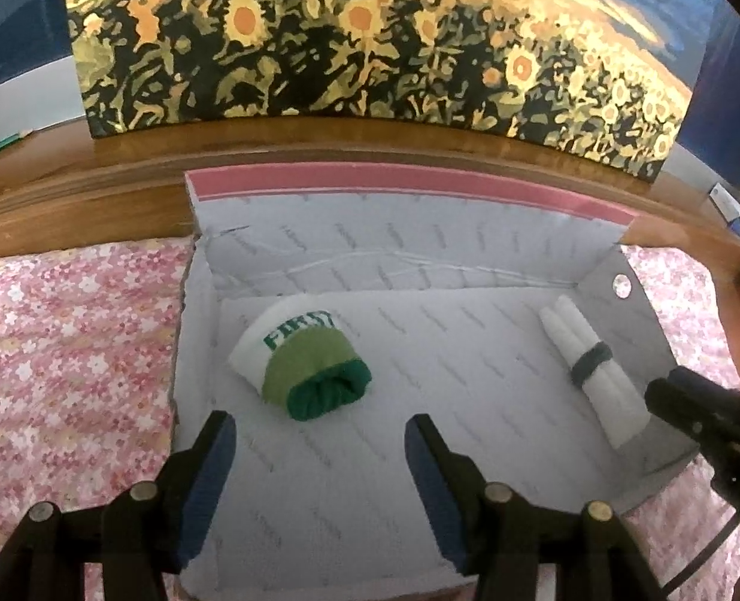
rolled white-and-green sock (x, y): [303, 360]
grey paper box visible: Yes
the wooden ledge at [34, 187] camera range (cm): 14.0
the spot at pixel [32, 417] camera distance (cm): 13.3
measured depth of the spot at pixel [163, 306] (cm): 18.9
